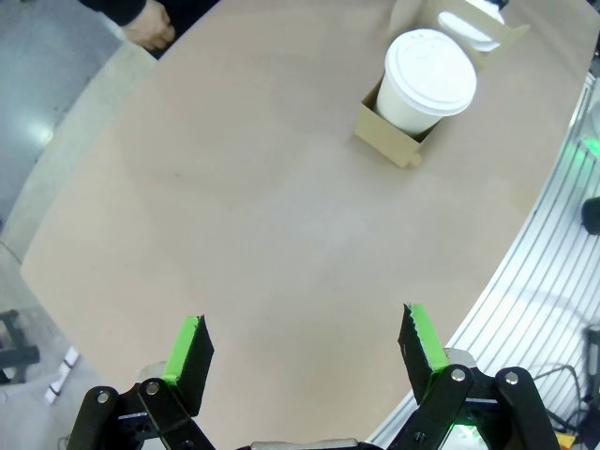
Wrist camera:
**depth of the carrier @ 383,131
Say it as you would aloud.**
Thirty-eight centimetres

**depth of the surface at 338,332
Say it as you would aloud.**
Forty-two centimetres

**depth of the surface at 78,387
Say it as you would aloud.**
One hundred thirty-five centimetres

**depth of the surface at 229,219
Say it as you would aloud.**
Forty-four centimetres

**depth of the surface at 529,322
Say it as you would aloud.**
Fifty-four centimetres

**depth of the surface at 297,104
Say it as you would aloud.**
Forty-six centimetres

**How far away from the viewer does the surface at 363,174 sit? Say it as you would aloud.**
Forty-four centimetres

